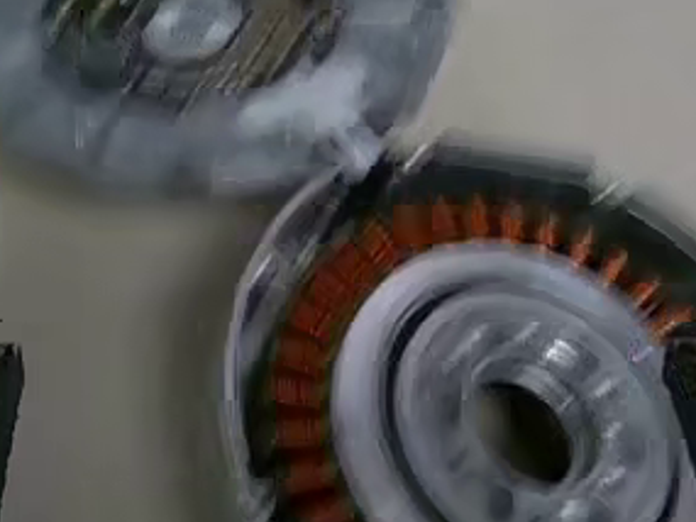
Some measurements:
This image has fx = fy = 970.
camera depth of point x=142, y=469: 14.3 centimeters
est. distance point x=32, y=64 to point x=74, y=8: 1.5 centimeters
measured depth of point x=32, y=64: 16.4 centimeters
true distance point x=3, y=418 to point x=223, y=189: 8.8 centimeters
line length point x=142, y=469 to point x=445, y=169: 7.0 centimeters
